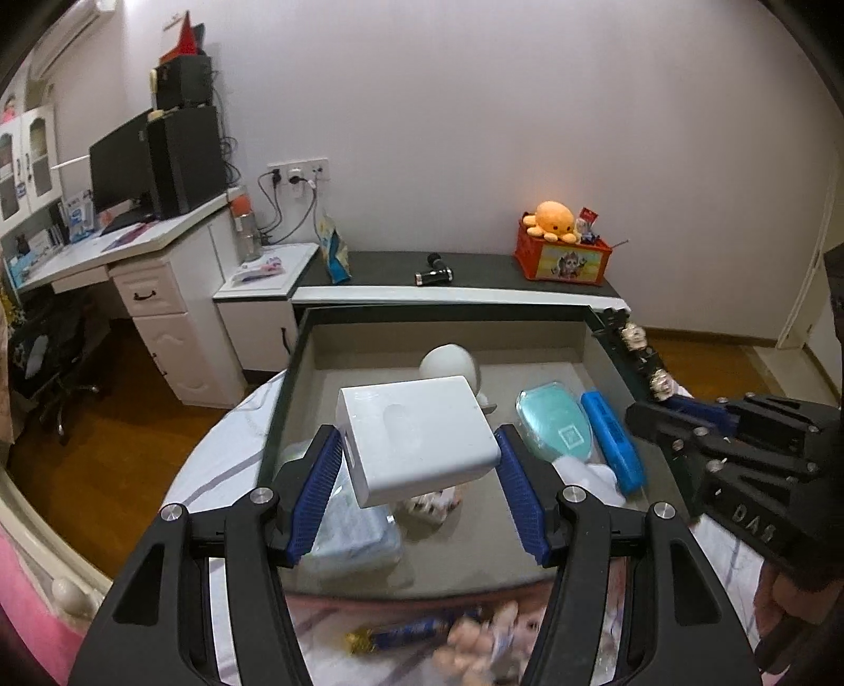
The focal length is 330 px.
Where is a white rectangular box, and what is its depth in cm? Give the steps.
Position in the image: (412, 422)
Edges: (401, 381), (433, 491)
Apparent size = √((433 − 401)² + (491 − 381)²) = 115 px
Real size ≈ 3.9 cm
Depth = focal length × real size ÷ apparent size = 330 × 3.9 ÷ 115 = 11.2 cm
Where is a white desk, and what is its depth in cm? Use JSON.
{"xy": [157, 244], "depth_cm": 66.4}
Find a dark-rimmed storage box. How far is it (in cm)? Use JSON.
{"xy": [449, 312], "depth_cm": 29.4}
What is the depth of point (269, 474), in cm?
17.2
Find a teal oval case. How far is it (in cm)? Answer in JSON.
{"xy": [554, 428], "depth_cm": 21.1}
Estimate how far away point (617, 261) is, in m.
1.244
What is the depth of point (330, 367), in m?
0.302
